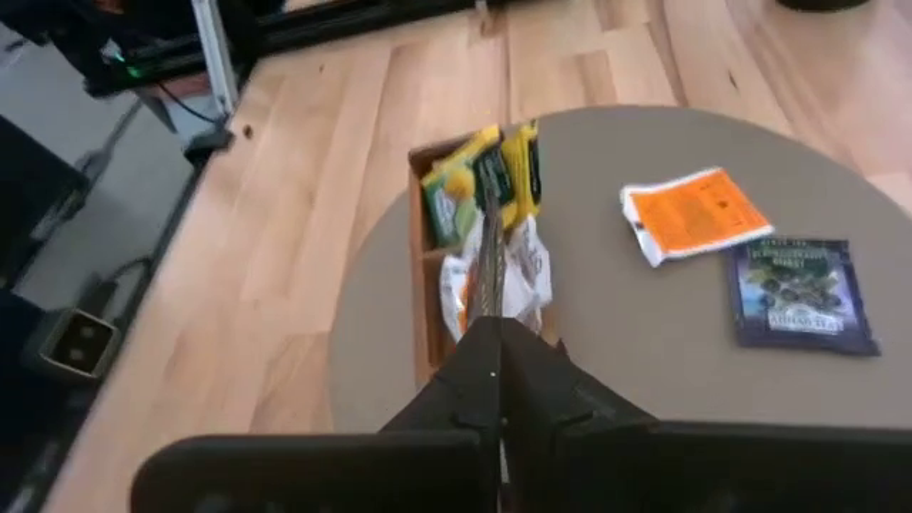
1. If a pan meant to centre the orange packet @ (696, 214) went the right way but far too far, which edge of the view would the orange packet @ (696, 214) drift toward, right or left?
left
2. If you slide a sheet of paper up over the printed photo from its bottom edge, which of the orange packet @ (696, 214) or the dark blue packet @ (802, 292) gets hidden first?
the dark blue packet
